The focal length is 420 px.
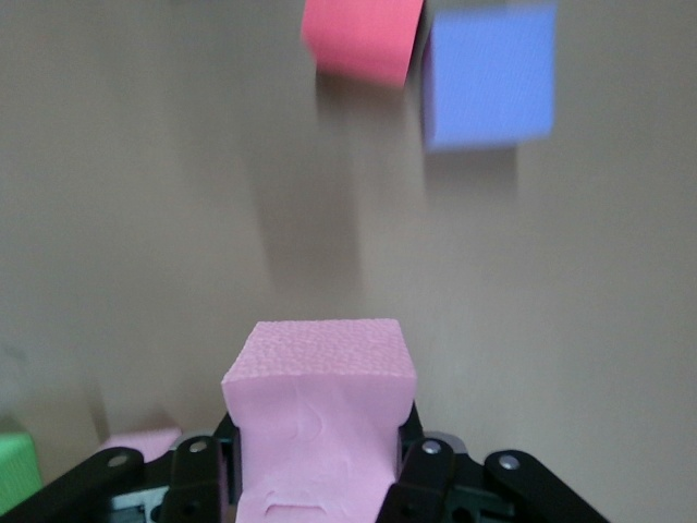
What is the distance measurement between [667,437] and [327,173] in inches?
12.24

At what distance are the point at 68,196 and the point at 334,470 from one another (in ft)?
0.942

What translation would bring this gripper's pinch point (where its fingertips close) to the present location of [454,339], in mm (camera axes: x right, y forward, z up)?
(84, 139, 10)

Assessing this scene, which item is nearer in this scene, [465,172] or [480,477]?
[480,477]

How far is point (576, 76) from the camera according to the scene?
26.8 centimetres

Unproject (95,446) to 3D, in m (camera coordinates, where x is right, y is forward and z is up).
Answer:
(-0.208, 0.339, -0.146)

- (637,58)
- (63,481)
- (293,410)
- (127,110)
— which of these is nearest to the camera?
(63,481)

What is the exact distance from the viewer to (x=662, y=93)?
266 mm

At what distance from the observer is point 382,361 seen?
131 mm

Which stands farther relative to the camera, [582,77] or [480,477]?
[582,77]

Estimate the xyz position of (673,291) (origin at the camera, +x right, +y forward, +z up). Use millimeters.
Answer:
(221, 287, -17)

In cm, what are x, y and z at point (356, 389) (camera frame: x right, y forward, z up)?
(0.1, 12.5, -3.6)

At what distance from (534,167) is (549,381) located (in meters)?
0.153

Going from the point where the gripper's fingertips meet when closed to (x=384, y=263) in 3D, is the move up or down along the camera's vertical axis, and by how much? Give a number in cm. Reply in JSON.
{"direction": "up", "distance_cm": 6.4}

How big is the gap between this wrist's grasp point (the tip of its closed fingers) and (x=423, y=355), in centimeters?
15.6

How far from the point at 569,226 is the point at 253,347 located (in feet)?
0.774

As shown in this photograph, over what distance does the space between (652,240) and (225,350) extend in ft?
1.019

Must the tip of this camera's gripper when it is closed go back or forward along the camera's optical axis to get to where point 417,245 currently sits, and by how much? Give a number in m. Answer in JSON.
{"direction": "forward", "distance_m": 0.129}

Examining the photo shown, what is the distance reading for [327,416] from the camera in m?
0.127

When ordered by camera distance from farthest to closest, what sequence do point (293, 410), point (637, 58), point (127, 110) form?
point (127, 110), point (637, 58), point (293, 410)

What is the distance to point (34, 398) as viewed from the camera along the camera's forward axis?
335mm

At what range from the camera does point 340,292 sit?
303 millimetres

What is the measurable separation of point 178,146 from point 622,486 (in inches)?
16.12

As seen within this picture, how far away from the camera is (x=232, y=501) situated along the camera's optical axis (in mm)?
124

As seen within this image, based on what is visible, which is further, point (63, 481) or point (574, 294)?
point (574, 294)

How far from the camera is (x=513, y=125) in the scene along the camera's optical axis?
22.0cm

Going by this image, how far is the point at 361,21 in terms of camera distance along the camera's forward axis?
0.706 ft
